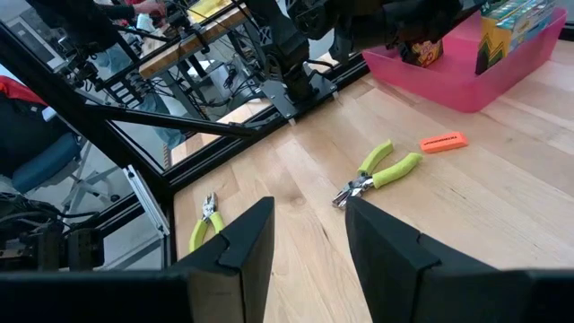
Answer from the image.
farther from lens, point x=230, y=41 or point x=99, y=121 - point x=230, y=41
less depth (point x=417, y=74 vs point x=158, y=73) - point x=417, y=74
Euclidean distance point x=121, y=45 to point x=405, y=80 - 1.72 m
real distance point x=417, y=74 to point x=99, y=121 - 0.54 m
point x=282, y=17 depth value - 0.50 m
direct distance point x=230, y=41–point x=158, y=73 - 1.45 m
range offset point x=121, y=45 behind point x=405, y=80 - 1.16 m
